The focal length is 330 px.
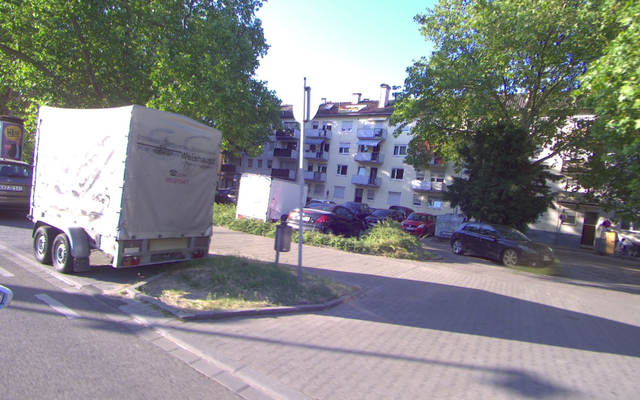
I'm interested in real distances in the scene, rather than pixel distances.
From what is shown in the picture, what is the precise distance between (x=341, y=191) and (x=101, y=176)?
1528 inches

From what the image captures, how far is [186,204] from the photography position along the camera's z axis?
17.3 feet

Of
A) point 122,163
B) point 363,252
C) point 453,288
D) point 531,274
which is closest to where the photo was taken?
point 122,163

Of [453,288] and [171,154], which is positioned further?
[453,288]

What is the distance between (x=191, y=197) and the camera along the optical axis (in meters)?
5.35

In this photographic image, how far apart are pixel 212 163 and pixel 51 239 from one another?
2726 mm

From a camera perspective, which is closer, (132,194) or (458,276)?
(132,194)

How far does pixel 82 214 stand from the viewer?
491 centimetres

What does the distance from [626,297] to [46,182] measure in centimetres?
1294

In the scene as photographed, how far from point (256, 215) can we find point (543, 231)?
30.5m

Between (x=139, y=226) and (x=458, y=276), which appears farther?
(x=458, y=276)

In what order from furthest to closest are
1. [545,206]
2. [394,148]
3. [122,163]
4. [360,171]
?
[360,171], [394,148], [545,206], [122,163]

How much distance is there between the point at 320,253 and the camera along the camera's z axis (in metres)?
9.18

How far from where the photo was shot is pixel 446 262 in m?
10.9

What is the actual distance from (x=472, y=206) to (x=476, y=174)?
81.3 inches

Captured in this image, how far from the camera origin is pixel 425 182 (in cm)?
3626

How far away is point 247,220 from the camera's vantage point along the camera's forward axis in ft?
38.6

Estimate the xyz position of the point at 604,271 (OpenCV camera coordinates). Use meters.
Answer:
(12.95, 2.74, 15.02)

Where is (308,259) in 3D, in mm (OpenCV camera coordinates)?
(-314, 1204, 8188)

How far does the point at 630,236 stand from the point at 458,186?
63.0 ft

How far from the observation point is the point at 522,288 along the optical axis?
7.85 meters

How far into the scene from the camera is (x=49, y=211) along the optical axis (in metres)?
5.49

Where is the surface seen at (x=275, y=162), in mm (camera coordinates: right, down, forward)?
(-6724, -6635, 48536)
